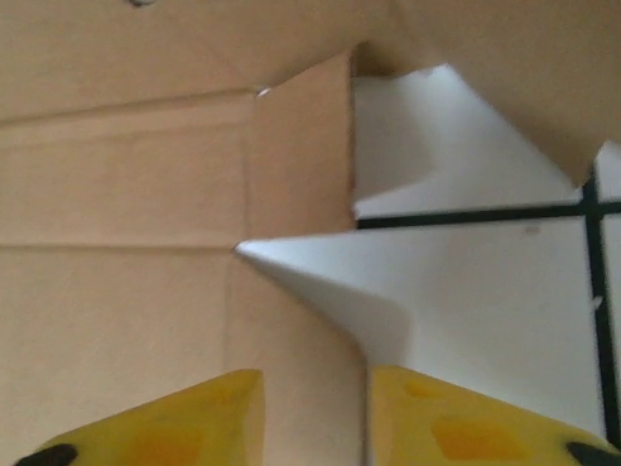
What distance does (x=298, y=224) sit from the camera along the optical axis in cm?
14.1

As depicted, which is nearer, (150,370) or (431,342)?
(431,342)

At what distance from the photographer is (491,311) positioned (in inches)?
4.85

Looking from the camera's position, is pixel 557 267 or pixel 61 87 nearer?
pixel 557 267

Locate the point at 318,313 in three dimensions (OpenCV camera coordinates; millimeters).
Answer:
(2, 22, 139)

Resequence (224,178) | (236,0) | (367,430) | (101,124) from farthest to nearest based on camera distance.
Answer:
(101,124) → (224,178) → (367,430) → (236,0)

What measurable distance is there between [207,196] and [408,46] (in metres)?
0.076

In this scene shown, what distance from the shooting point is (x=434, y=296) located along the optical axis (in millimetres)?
129

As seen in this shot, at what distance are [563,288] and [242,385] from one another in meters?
0.080

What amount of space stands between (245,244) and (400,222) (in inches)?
1.86

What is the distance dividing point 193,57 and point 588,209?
109 millimetres

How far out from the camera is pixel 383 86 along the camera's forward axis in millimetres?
140

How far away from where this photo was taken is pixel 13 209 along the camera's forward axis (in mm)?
192

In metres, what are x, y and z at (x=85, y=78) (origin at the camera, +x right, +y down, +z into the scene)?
(-0.070, -0.048, 0.153)

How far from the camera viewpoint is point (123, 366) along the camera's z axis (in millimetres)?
163

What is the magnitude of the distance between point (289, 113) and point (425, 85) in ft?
0.129

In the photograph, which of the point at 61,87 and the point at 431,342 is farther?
the point at 61,87

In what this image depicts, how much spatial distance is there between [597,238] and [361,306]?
0.060 m

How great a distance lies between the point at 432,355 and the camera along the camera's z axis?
0.128 metres

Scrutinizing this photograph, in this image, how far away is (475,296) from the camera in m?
0.125

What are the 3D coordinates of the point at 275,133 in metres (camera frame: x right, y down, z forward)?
(-0.010, -0.030, 0.148)

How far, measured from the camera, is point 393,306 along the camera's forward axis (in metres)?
0.132

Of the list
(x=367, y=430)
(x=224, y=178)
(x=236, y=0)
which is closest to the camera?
(x=236, y=0)
